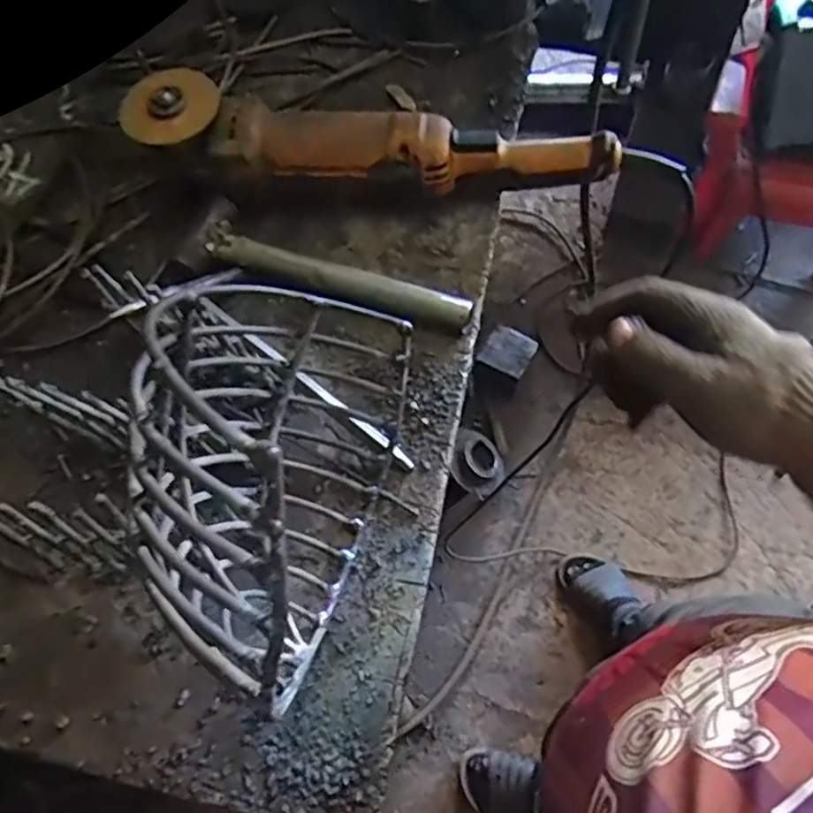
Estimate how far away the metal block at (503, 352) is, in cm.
140.2
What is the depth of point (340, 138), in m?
0.484
